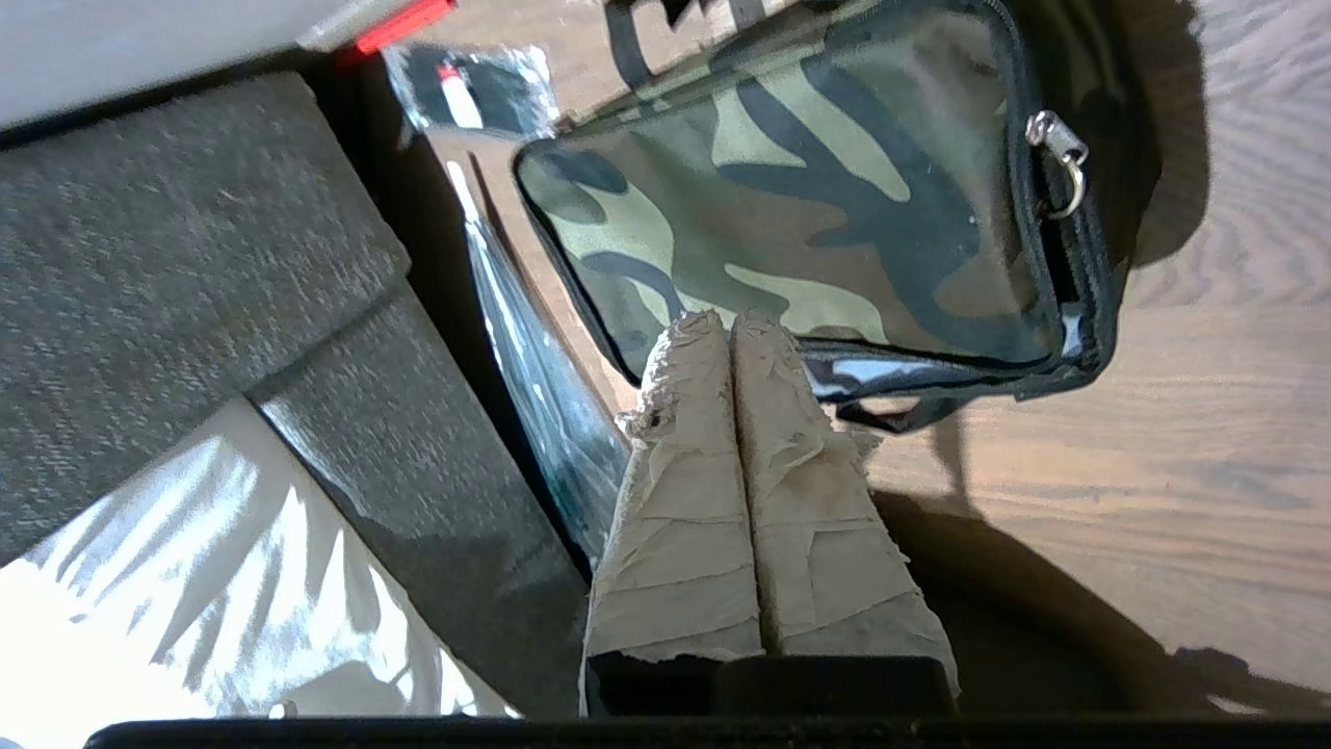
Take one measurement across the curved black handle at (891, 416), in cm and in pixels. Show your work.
Real size ≈ 9.6 cm
Opposite edges: (844, 419), (952, 414)
Size in the image = √((952 − 844)² + (419 − 414)²) = 108 px
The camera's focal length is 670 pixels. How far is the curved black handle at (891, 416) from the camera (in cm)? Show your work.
Distance from the camera = focal length × real size ÷ size in the image = 670 × 9.6 ÷ 108 = 59.6 cm
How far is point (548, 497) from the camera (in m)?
0.99
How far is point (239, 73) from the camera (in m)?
0.64
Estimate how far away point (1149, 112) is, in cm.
38.8
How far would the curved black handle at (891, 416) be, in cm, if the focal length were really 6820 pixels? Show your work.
Distance from the camera = focal length × real size ÷ size in the image = 6820 × 9.6 ÷ 108 = 606.2 cm
